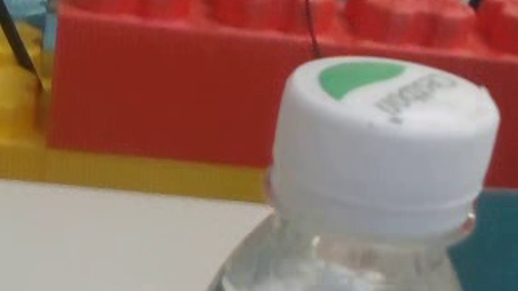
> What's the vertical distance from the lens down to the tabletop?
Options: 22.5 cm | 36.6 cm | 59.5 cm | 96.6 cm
36.6 cm
